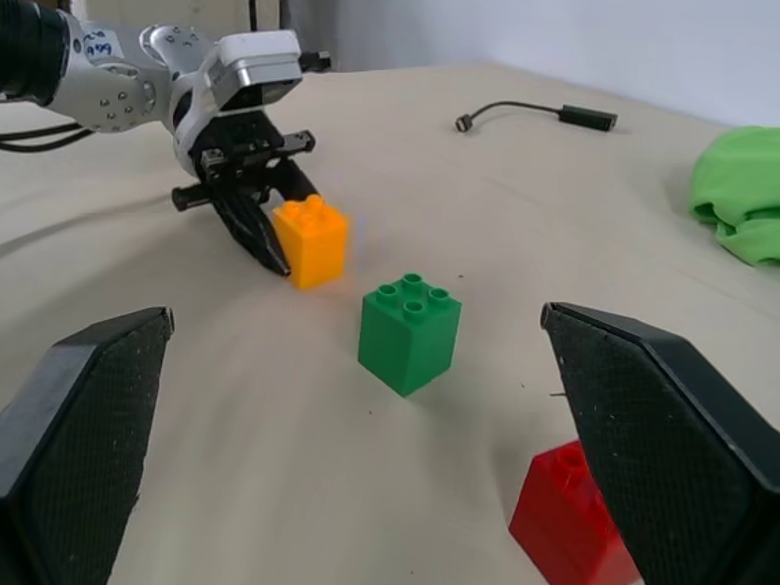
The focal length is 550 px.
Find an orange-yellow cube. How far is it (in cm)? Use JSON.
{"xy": [311, 228], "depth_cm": 29.3}
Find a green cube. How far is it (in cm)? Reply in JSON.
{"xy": [408, 317], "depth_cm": 22.5}
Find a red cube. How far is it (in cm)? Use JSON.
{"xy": [560, 523], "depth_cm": 15.7}
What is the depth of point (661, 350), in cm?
7.3
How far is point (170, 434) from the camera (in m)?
0.217
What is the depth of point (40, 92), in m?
0.307
